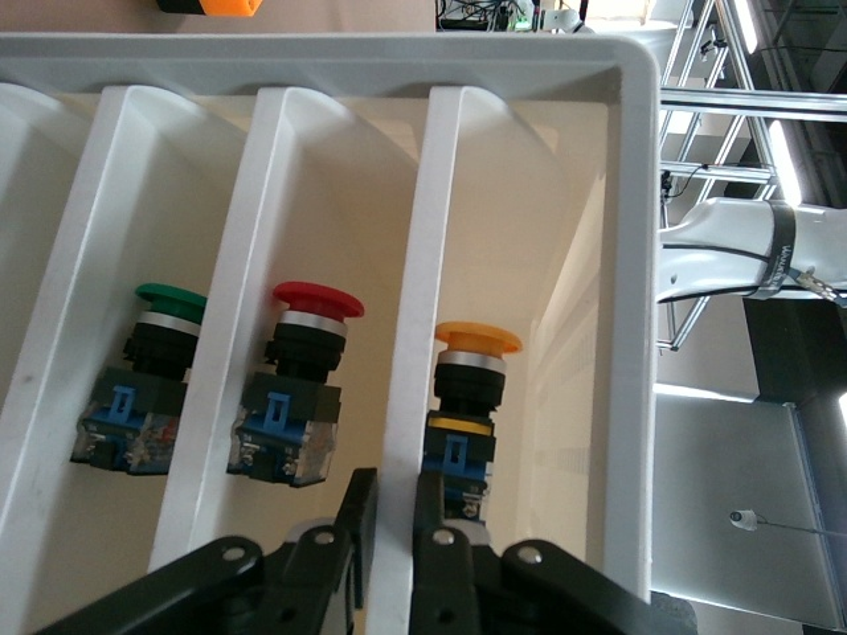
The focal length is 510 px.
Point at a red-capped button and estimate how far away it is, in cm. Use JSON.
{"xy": [331, 303], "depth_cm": 21.0}
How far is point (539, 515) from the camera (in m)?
0.34
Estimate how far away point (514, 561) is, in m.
0.11
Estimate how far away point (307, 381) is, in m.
0.20
